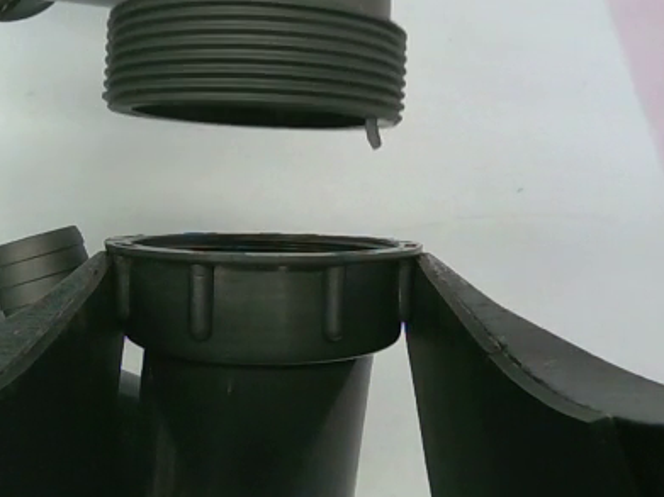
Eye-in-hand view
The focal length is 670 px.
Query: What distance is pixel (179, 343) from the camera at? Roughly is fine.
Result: 12 centimetres
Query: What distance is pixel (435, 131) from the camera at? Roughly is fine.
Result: 58 centimetres
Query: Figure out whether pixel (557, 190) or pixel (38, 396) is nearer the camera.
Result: pixel (38, 396)
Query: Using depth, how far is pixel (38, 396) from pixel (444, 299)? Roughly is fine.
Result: 7 centimetres
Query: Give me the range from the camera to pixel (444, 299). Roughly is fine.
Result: 12 centimetres
